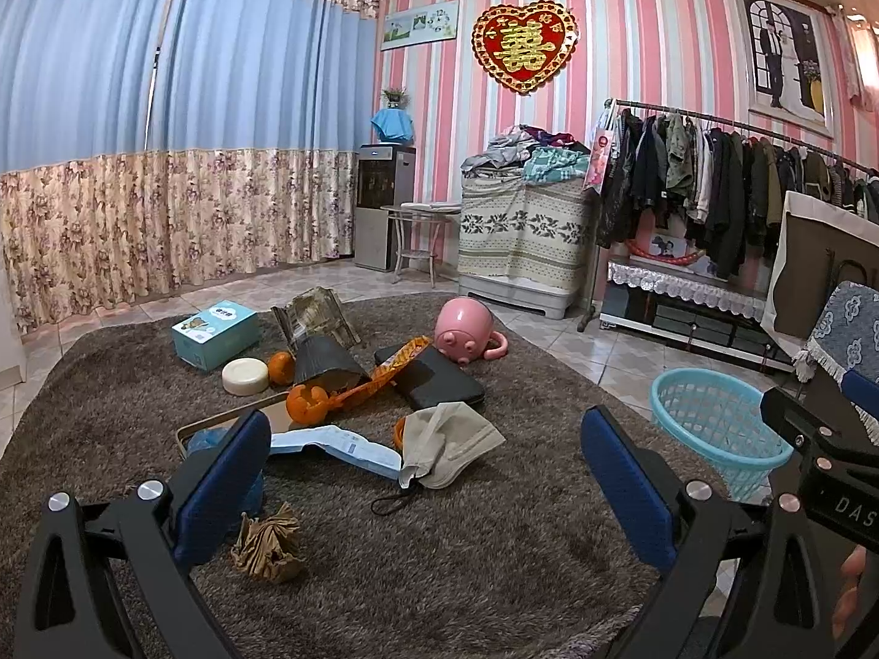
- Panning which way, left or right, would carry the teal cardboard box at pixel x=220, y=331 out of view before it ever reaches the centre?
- Right.
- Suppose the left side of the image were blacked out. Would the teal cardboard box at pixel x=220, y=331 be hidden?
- Yes.
